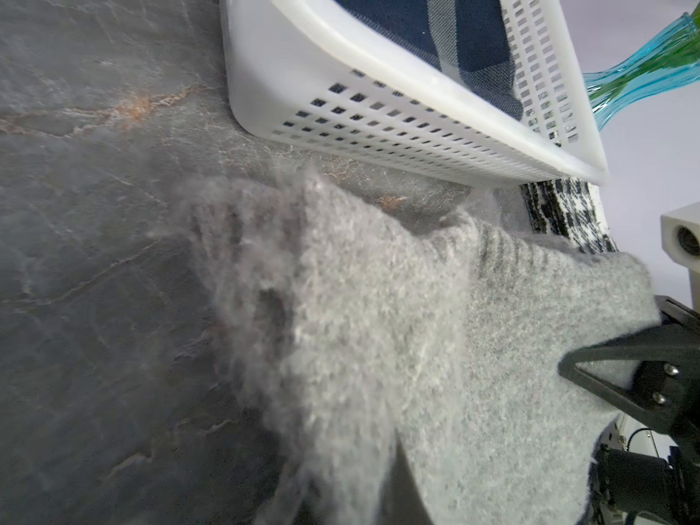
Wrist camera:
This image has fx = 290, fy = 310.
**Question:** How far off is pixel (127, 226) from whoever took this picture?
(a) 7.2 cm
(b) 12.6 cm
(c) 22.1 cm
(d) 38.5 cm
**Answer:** b

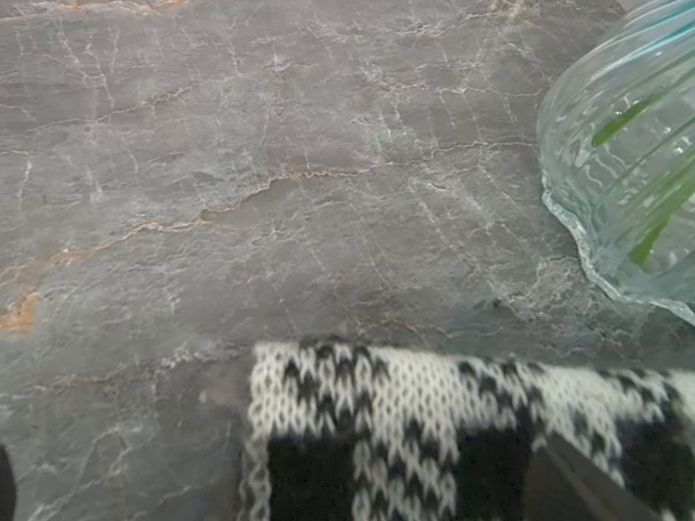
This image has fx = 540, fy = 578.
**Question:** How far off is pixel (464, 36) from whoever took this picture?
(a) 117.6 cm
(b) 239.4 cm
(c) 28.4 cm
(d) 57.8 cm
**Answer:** c

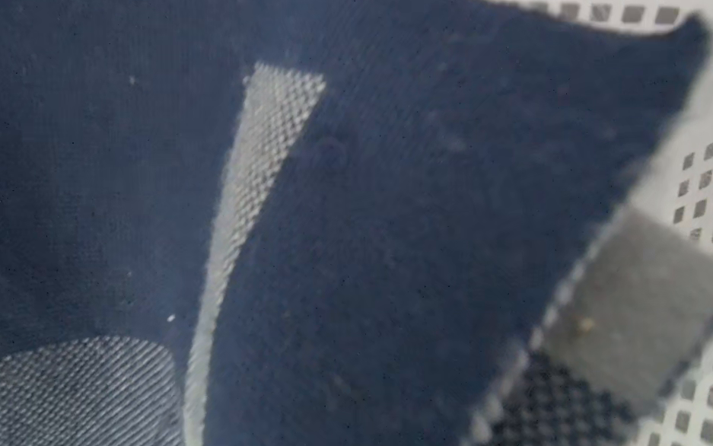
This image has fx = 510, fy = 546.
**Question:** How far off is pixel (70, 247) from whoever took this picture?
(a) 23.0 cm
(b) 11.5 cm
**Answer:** b

